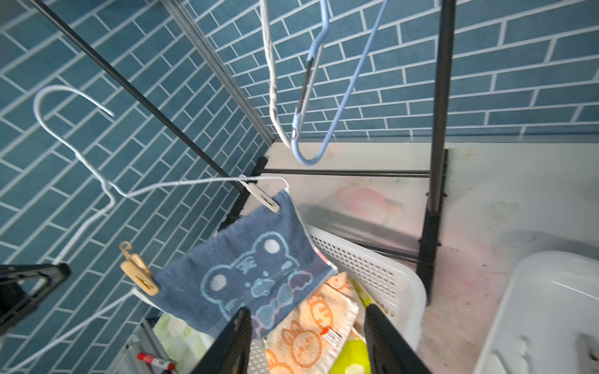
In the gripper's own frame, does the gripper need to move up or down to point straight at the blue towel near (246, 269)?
down

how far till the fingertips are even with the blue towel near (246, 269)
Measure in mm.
194

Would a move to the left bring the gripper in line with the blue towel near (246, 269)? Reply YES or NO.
YES

